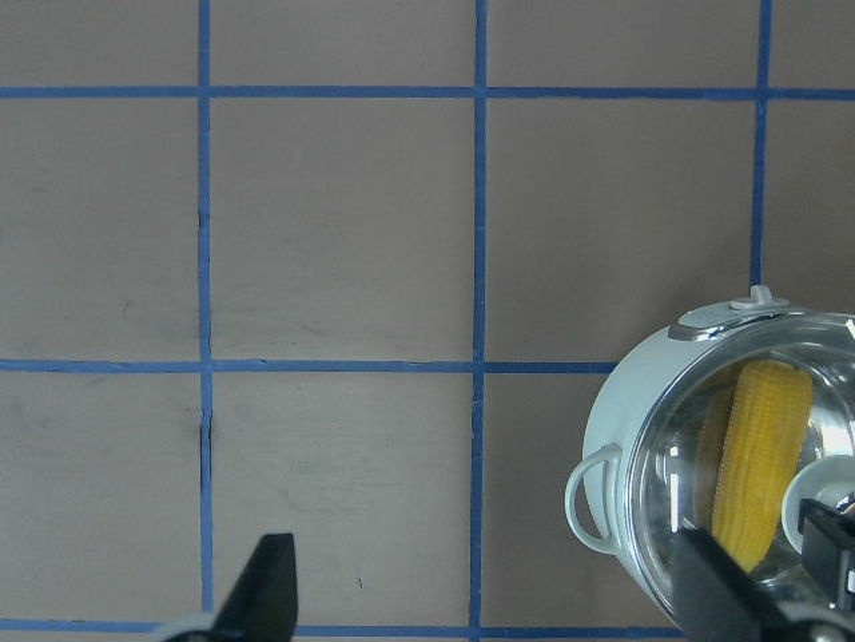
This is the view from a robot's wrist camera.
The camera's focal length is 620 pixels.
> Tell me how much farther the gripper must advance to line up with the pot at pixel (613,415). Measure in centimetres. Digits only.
29.5
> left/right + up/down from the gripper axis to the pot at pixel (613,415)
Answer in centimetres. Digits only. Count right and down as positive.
[+12.3, +4.2]
